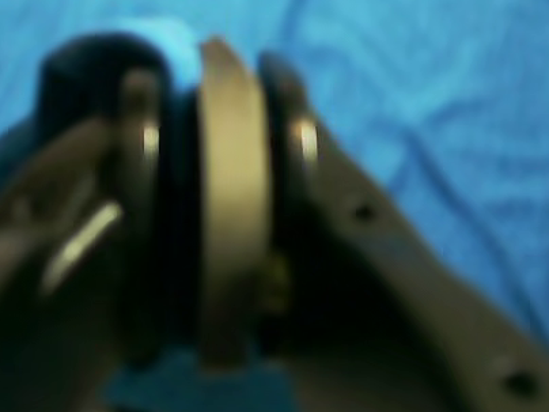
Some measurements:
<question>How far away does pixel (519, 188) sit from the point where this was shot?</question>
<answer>35.0 centimeters.</answer>
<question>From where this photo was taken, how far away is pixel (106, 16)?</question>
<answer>21.8 centimeters.</answer>
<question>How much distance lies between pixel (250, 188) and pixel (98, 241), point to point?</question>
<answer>2.2 centimeters.</answer>
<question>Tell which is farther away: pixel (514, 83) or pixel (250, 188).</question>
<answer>Pixel (514, 83).</answer>
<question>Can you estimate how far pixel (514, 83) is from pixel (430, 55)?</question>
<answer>6.0 centimeters.</answer>
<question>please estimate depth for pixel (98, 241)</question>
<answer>8.6 centimeters.</answer>
